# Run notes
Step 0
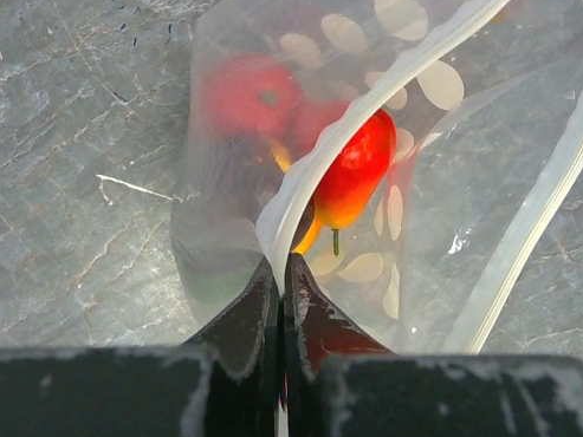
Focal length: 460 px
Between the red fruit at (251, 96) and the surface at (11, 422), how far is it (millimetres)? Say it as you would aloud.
Three hundred thirty-one millimetres.
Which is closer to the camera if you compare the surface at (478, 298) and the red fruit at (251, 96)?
The red fruit at (251, 96).
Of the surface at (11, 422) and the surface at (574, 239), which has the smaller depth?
The surface at (11, 422).
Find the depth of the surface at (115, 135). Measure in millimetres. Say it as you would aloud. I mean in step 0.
Three hundred forty-three millimetres.
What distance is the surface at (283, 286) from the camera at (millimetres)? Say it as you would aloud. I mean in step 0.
One hundred sixteen millimetres.
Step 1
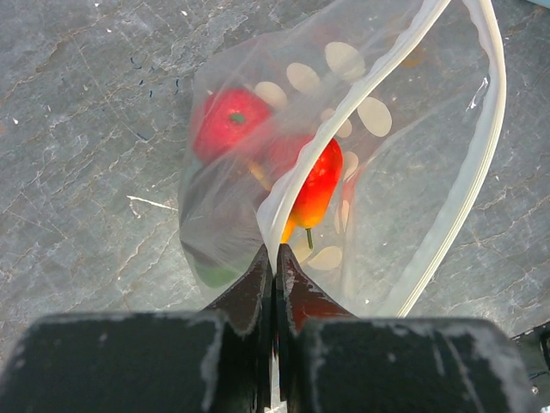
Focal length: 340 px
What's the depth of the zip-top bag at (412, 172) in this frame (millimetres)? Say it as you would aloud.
Three hundred seventy millimetres.
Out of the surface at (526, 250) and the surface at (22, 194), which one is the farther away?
The surface at (526, 250).
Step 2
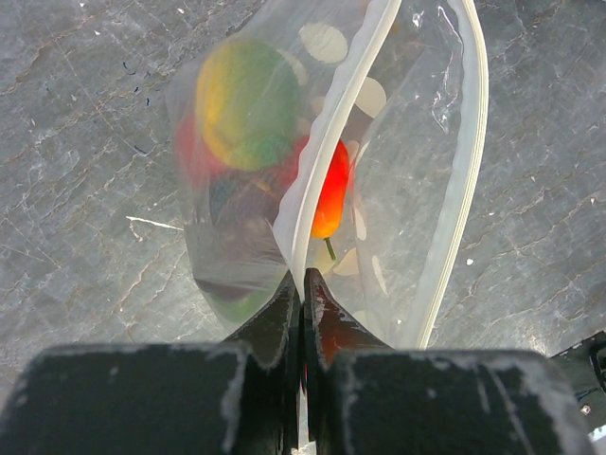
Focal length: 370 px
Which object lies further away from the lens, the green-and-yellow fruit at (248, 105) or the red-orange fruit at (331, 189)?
The green-and-yellow fruit.
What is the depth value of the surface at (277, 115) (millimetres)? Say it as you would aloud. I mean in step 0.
Three hundred forty-four millimetres.
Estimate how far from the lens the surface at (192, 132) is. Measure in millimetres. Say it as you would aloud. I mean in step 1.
Three hundred thirty-four millimetres.
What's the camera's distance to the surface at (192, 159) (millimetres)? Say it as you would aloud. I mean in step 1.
Three hundred thirty-eight millimetres.
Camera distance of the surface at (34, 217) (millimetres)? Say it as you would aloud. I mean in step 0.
Three hundred forty-three millimetres.
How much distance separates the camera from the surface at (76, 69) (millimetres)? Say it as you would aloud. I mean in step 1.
Three hundred thirteen millimetres.
